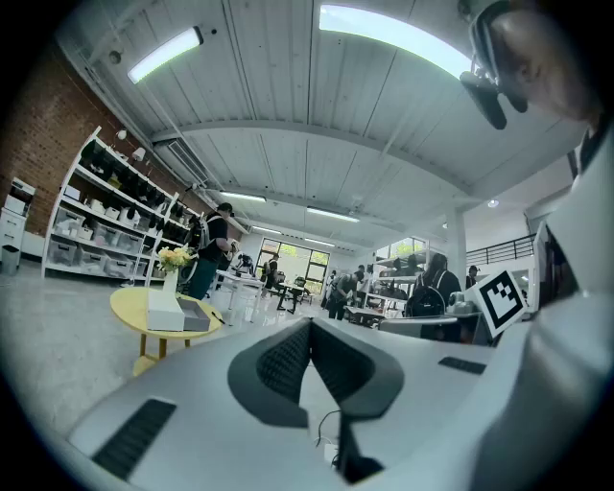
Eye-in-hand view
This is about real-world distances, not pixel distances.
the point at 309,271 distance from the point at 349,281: 186 centimeters.
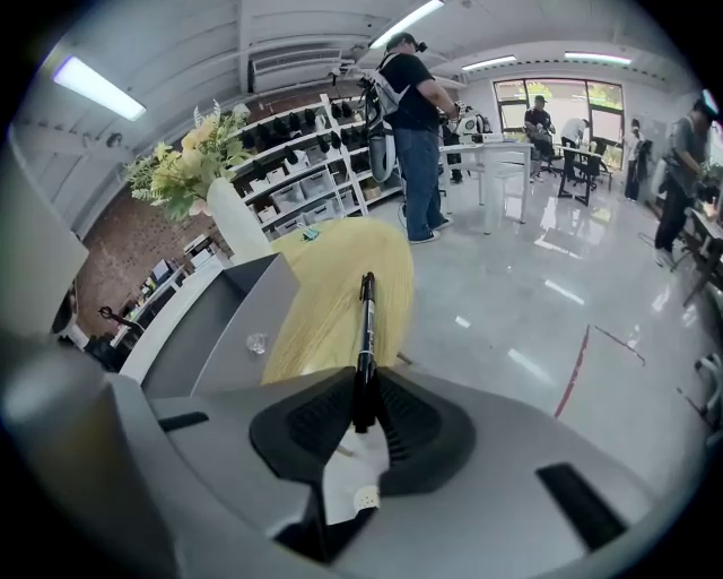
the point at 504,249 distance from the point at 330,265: 151 centimeters.
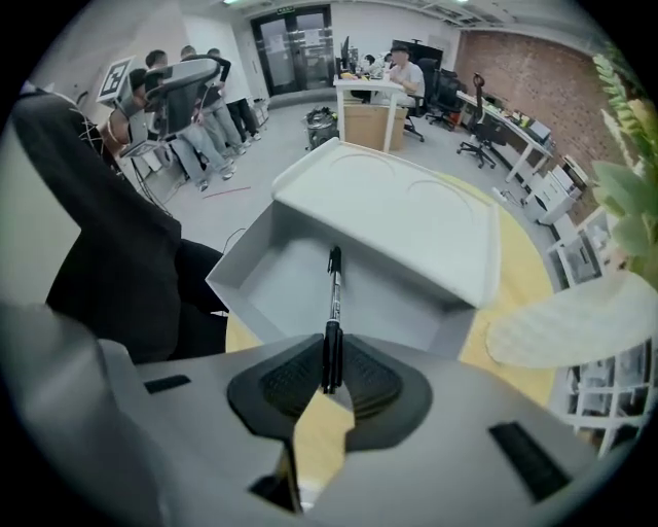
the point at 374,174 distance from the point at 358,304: 15 centimeters.
